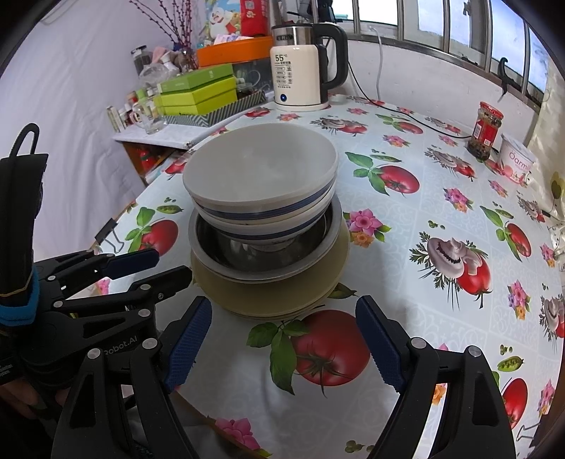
What depth would a depth sensor at the camera report for the steel basin at [261, 254]? Measure in m. No need to be exact. roughly 0.19 m
What's the distance from my viewpoint to the electric kettle at [300, 74]? Measure in m. No need to be exact. roughly 0.40 m
Give the depth of point [284, 416] relative to the camera. Measure in m. No need to be exact. roughly 0.13 m
Please tell me the depth of point [312, 196] as seen from the camera. Measure in m. No need to be exact. roughly 0.12 m
How far is the steel basin at [261, 254] away from the electric kettle at [300, 74]? Measure in m. No need to be exact. roughly 0.45 m
what depth is point [149, 230] at
Measure in m. No need to be exact. roughly 0.27 m
What depth would a depth sensor at the camera report for point [259, 305]? Measure in m. No need to be exact. roughly 0.16 m
